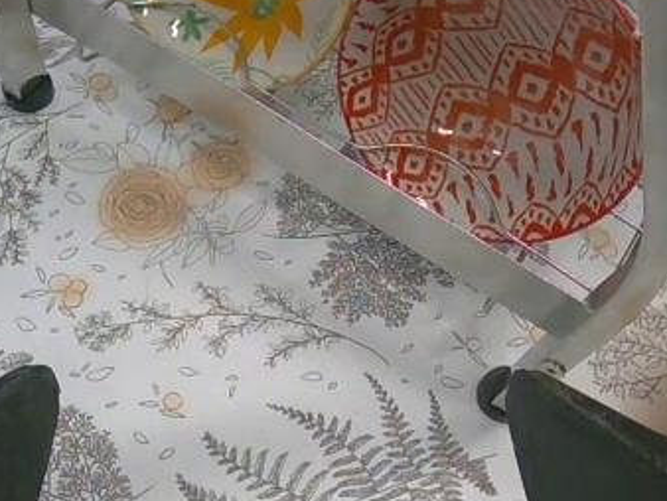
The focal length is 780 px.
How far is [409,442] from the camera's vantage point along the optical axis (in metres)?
0.32

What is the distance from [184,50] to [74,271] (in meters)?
0.11

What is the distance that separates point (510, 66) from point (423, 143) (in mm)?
48

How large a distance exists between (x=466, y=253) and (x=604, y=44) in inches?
3.24

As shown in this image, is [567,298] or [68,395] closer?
[567,298]

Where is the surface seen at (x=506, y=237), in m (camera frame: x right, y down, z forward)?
(0.067, -0.005, 0.307)

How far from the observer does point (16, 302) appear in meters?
0.32

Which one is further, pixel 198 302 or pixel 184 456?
pixel 198 302

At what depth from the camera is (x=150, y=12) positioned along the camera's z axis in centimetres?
34.0

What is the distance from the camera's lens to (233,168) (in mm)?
363

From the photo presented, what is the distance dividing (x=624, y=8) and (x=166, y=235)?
202 mm

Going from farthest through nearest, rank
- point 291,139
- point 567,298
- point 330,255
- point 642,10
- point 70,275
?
point 330,255, point 70,275, point 291,139, point 567,298, point 642,10

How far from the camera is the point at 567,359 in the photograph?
0.27 metres

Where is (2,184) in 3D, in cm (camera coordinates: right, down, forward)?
(-14.9, -3.0, 34.3)

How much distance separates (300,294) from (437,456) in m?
0.09

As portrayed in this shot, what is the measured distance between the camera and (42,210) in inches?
13.39

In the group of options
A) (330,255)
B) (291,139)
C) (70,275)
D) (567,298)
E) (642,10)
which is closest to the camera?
(642,10)

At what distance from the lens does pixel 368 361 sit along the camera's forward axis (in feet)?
1.08

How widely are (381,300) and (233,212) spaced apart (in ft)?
0.26

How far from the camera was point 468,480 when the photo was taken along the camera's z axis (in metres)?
0.31

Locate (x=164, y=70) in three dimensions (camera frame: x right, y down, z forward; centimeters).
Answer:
(-6.7, -7.1, 30.6)

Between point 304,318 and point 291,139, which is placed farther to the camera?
point 304,318

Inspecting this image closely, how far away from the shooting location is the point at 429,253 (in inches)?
11.61
